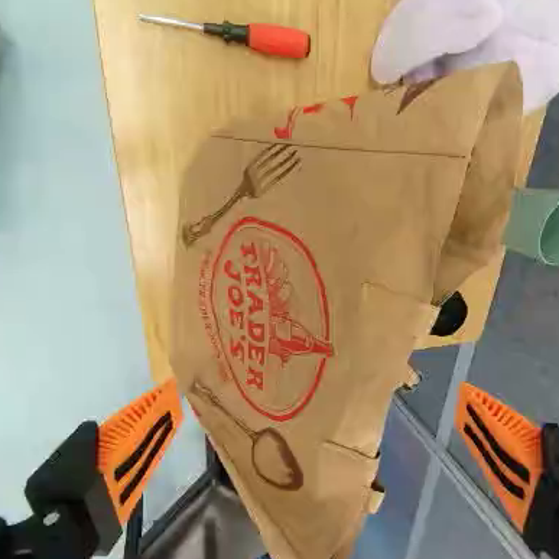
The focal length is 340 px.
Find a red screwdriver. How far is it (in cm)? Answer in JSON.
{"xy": [282, 41], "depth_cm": 35.7}
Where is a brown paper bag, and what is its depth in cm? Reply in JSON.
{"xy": [334, 217], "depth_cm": 22.7}
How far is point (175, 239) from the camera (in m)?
0.42
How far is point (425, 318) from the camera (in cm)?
19.4
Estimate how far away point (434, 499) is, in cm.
99.9
